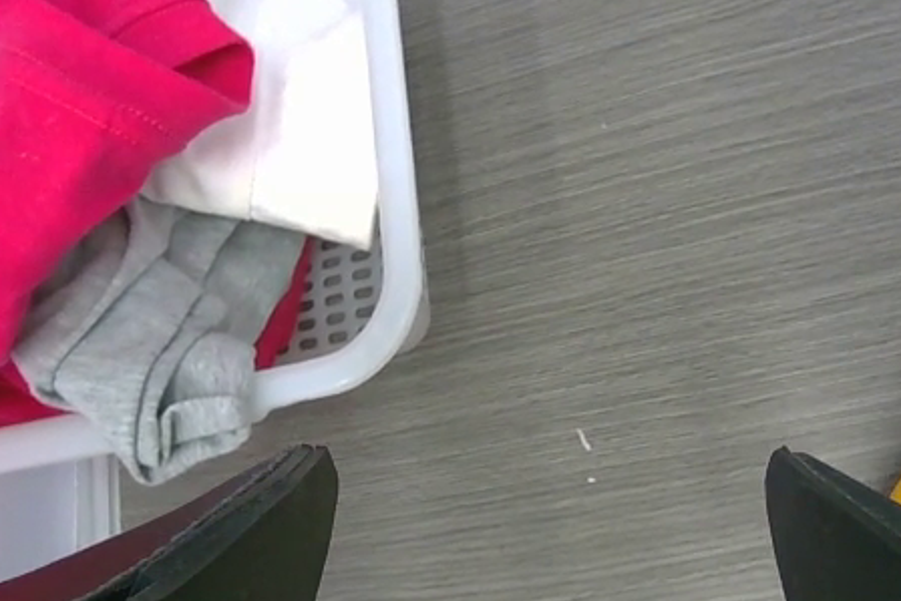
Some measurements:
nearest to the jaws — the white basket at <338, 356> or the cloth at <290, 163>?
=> Of the white basket at <338, 356> and the cloth at <290, 163>, the one closer to the gripper's fingertips is the white basket.
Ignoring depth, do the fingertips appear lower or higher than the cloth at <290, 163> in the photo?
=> In the photo, the fingertips appear lower than the cloth at <290, 163>.
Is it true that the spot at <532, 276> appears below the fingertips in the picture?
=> No.
